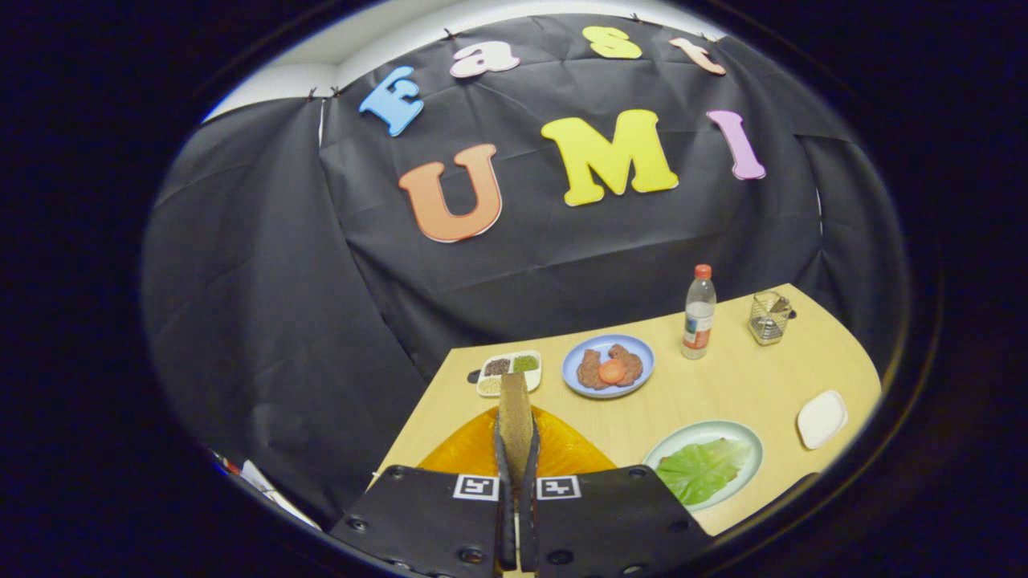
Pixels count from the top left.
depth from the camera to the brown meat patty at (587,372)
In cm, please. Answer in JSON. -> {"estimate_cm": 55}
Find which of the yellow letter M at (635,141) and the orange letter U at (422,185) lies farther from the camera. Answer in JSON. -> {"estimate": "orange letter U"}
